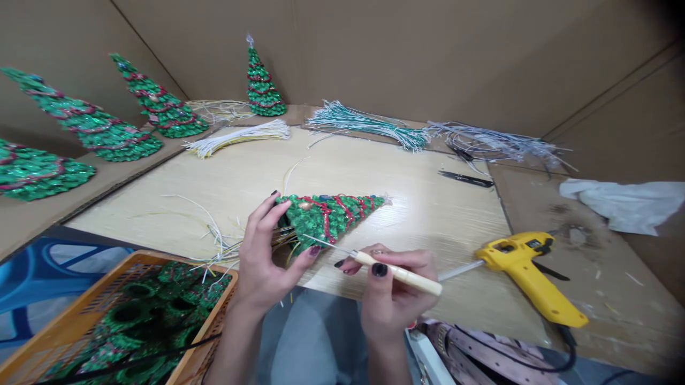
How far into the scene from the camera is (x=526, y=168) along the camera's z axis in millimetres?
379

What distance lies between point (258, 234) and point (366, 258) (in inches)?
4.05

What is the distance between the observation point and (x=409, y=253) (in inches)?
5.35

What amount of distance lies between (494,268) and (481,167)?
0.290 metres

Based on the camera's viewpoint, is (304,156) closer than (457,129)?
Yes

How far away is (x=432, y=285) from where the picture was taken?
122 mm

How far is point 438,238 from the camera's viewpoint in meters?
0.257

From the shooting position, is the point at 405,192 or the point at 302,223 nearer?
the point at 302,223

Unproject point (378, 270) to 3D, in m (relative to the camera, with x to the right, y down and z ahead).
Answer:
(0.029, 0.077, 0.126)

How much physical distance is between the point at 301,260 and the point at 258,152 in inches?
13.26

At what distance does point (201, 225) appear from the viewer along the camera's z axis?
0.254m

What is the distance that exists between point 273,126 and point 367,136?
0.238m

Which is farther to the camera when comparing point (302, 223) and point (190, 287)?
point (190, 287)

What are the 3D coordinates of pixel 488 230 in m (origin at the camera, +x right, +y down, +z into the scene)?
(0.240, 0.080, 0.272)

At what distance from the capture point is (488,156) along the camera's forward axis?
1.349 feet

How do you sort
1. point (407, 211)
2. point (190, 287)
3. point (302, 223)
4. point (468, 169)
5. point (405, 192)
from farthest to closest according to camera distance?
point (190, 287) > point (468, 169) > point (405, 192) > point (407, 211) > point (302, 223)

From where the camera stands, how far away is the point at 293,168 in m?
0.352

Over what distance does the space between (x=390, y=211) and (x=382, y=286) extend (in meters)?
0.179

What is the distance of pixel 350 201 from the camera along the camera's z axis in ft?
0.755

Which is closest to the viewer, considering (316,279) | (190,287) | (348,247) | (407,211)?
(316,279)

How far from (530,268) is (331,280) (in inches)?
9.81

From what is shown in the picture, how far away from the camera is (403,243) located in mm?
251

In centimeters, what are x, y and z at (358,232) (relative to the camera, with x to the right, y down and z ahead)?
(2.7, 8.0, 25.9)
